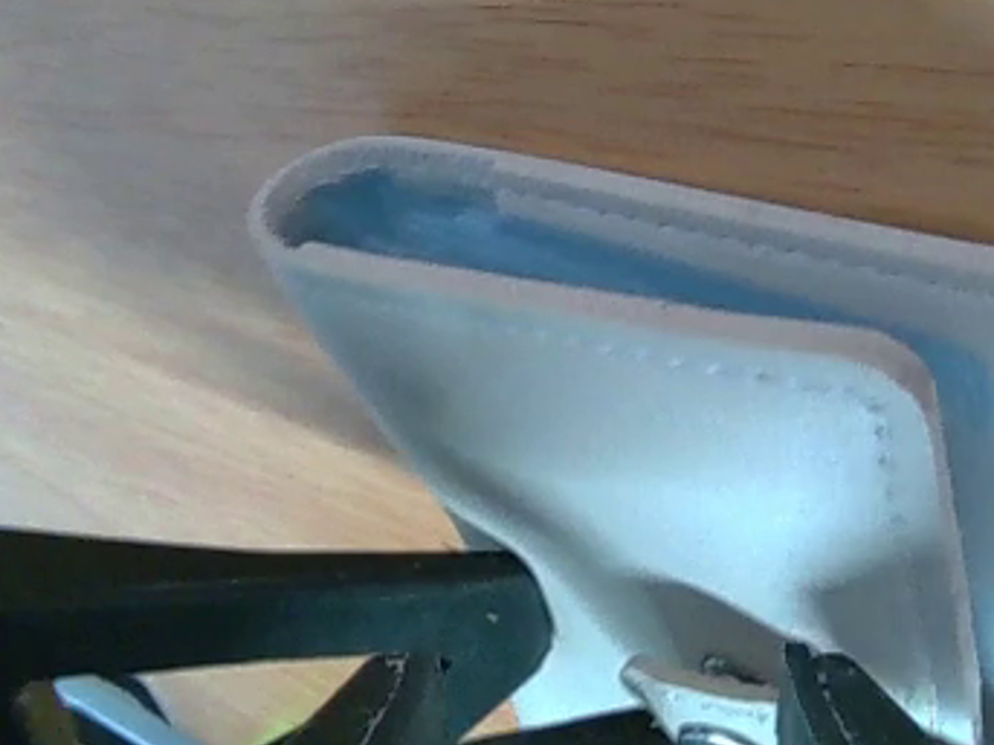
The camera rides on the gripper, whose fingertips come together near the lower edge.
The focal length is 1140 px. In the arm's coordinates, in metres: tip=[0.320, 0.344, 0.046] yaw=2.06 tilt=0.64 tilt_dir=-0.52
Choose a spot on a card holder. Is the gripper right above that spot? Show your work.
Card holder: pixel (749, 430)
Going straight down, the gripper lands at: (704, 572)
Gap right in the image ≈ 0.003 m
Gap up in the image ≈ 0.023 m
Image right, in the arm's axes = (cos(yaw), sin(yaw)) = (cos(2.06), sin(2.06)) = (-0.470, 0.883)
Image up, in the arm's axes = (-sin(yaw), cos(yaw)) = (-0.883, -0.470)
Move = gap right × image right + gap up × image up = 0.003 × (-0.470, 0.883) + 0.023 × (-0.883, -0.470) = (-0.022, -0.008) m
Target = tip + move = (0.320, 0.344) + (-0.022, -0.008) = (0.298, 0.336) m
Length of the move = √((-0.022)² + (-0.008)²) = 0.023 m
Lined up (within 0.02 m)? 0.023 ≥ 0.02, so no
